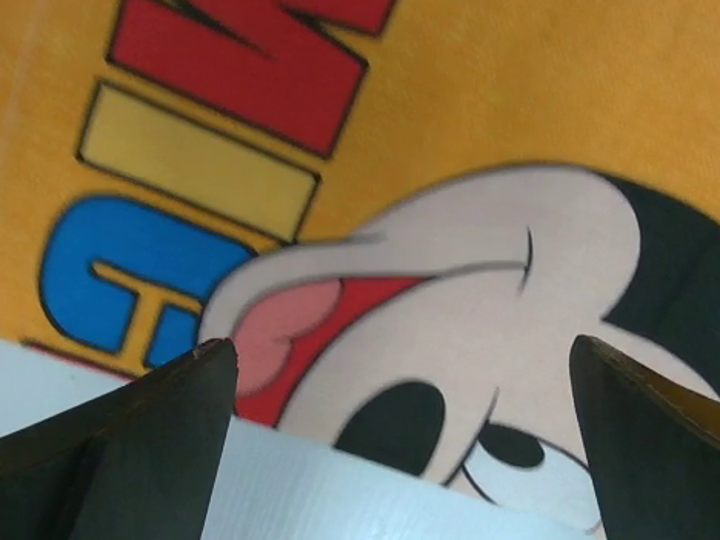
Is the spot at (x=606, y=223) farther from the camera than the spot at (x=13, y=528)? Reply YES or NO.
YES

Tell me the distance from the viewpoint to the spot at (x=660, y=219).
Somewhere near 8.4 in.

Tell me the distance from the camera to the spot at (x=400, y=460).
Depth: 9.6 in.

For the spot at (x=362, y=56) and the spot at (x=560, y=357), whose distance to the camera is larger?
The spot at (x=560, y=357) is more distant.

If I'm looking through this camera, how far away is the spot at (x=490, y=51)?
Somewhere near 7.5 in.

